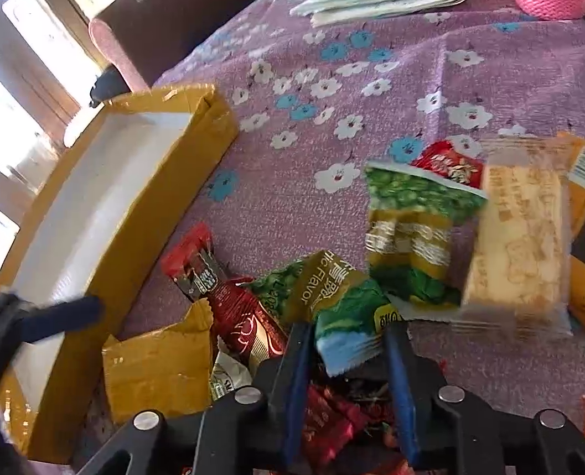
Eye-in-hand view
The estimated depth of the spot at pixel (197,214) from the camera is 231 millimetres.
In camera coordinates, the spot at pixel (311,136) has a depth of 220 millimetres.
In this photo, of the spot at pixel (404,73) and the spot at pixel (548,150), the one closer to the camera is the spot at pixel (548,150).
